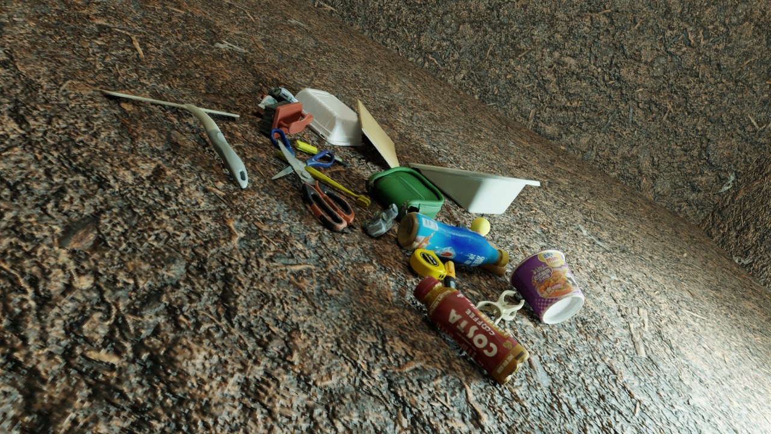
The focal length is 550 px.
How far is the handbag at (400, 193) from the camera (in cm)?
105.6
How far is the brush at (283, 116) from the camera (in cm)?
109.7
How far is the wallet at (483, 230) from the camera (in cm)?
107.1
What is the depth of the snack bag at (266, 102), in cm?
114.9
